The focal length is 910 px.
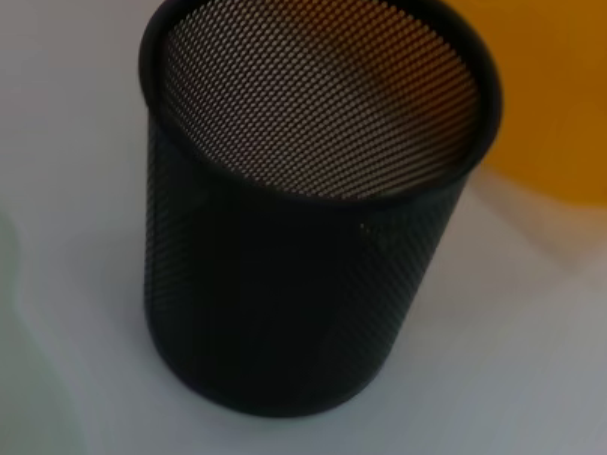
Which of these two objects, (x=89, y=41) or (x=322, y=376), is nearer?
(x=322, y=376)

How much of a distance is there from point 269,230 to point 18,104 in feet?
0.530

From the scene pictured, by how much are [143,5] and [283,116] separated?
5.17 inches

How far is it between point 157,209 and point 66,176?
9.2 centimetres

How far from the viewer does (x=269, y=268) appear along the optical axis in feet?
0.688

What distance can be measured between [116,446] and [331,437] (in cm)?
6.1

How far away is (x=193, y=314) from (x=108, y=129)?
0.108 metres

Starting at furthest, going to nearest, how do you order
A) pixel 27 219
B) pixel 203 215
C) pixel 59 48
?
pixel 59 48
pixel 27 219
pixel 203 215

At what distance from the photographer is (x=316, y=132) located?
0.862ft

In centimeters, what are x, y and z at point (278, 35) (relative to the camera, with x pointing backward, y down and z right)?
(-24.4, -5.2, -0.7)

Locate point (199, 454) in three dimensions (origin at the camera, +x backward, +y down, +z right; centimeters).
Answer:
(-25.6, 6.3, -2.9)

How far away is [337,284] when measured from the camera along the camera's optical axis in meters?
0.216

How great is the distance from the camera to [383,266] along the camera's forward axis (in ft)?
0.707

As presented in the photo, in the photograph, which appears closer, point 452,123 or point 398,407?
point 452,123

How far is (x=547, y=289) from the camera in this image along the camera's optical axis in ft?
1.017

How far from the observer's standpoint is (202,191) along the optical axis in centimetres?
19.7

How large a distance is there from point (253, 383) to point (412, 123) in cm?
8.3

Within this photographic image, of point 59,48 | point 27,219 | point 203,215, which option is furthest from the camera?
point 59,48

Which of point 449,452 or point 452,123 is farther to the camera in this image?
point 449,452

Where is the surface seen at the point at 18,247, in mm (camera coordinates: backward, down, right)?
(-285, 6, -90)

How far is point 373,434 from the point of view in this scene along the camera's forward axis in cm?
26.9

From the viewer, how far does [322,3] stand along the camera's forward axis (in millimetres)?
240

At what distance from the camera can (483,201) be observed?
328 mm
